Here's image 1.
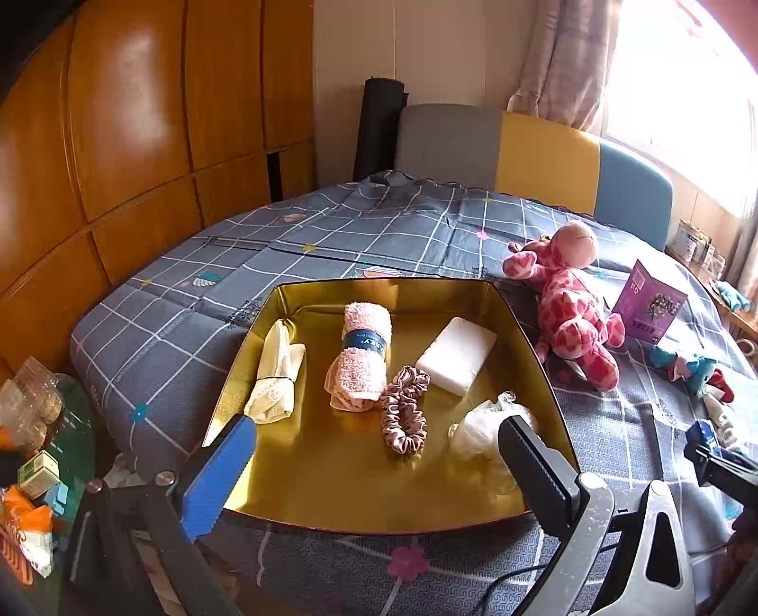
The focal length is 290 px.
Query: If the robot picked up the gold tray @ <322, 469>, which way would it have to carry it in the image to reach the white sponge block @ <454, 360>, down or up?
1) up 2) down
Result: 1
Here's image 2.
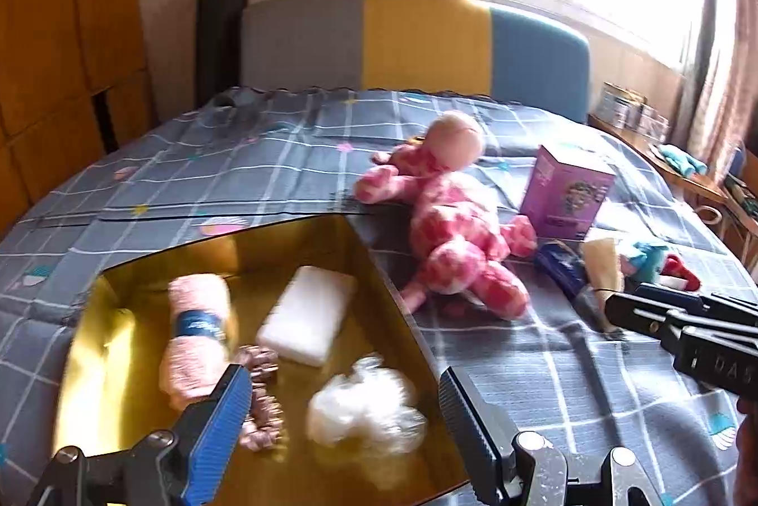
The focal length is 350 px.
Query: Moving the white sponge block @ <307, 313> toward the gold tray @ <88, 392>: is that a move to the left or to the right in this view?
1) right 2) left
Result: 2
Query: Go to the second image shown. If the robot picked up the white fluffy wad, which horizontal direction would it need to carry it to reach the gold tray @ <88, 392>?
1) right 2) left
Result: 2
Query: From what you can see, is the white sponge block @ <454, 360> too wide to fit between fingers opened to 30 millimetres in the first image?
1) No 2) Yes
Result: 2
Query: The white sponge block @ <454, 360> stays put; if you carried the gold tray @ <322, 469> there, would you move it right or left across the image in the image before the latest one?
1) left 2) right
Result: 2
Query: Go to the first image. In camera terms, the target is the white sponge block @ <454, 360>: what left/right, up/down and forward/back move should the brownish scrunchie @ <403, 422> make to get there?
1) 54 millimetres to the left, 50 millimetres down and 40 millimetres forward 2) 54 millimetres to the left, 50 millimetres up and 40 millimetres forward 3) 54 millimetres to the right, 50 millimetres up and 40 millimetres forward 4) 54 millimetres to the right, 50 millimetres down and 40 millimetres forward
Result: 3
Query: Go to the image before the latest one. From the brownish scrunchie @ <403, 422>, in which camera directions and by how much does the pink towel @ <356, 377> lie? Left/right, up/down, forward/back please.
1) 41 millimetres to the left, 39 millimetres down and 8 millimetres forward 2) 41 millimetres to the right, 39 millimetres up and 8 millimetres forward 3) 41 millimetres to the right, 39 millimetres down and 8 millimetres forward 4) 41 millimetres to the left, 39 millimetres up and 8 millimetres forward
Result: 4
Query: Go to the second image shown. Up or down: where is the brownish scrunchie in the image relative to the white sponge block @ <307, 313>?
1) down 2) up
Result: 1
